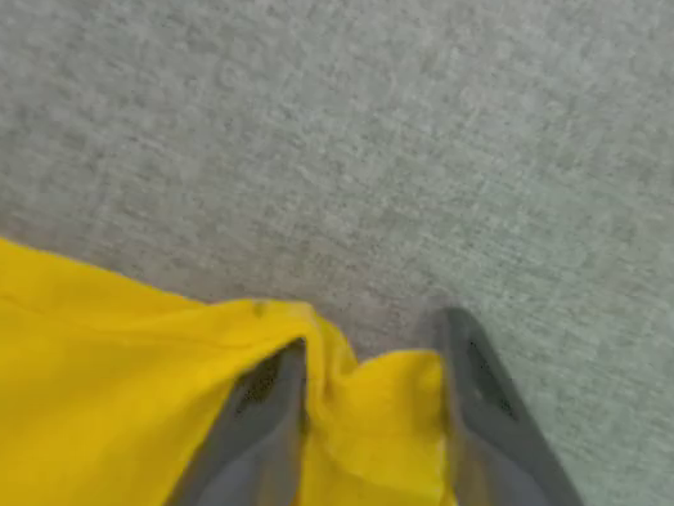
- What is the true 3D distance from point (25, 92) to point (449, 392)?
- Approximately 6.7 cm.
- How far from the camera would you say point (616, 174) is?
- Approximately 9.8 cm.
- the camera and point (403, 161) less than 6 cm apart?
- Nope.
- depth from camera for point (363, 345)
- Approximately 9.3 cm.
